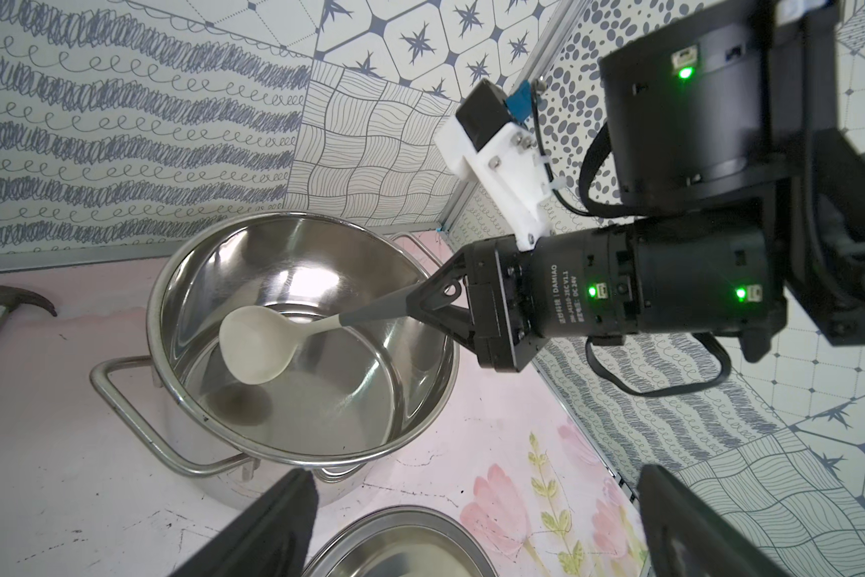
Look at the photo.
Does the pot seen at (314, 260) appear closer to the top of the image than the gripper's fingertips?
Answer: Yes.
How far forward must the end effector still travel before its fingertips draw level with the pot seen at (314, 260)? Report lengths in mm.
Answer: Around 337mm to go.
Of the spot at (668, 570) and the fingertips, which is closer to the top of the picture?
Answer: The fingertips are nearer the top of the picture than the spot at (668, 570).
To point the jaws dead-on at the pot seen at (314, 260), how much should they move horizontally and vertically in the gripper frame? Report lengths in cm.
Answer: Move 20.4cm to the left and 7.0cm down.
